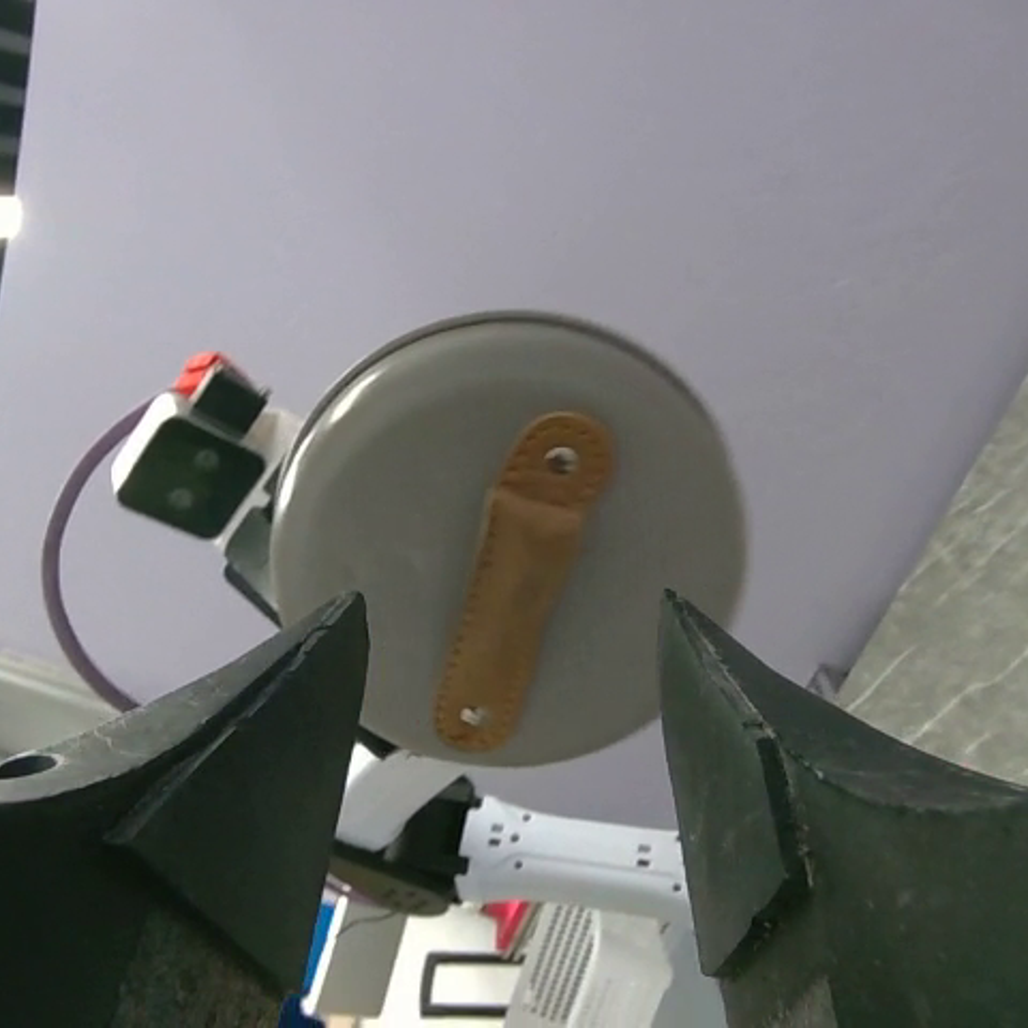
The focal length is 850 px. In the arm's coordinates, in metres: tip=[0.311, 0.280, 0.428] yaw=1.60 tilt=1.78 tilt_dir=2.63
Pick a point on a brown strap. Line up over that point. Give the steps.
Brown strap: at (557, 470)
Where the gripper would land: right of the picture
Error right in the picture ~ 0.022 m (measured in the arm's xy plane; from this camera angle, the point appears left of the landing spot)
Error up in the picture ~ 0.027 m
Picture right, in the arm's axes = (cos(yaw), sin(yaw)) = (cos(1.60), sin(1.60)) = (-0.029, 1.000)
Picture up, in the arm's axes = (-sin(yaw), cos(yaw)) = (-1.000, -0.029)
Move = error right * picture right + error up * picture up = 0.022 * (-0.029, 1.000) + 0.027 * (-1.000, -0.029) = (-0.028, 0.021) m
New position = tip + move = (0.311, 0.280) + (-0.028, 0.021) = (0.283, 0.301) m
Distance to move = sqrt((-0.028)**2 + 0.021**2) = 0.035 m
Lined up to begin with (within 0.02 m)? 0.035 >= 0.02, so no
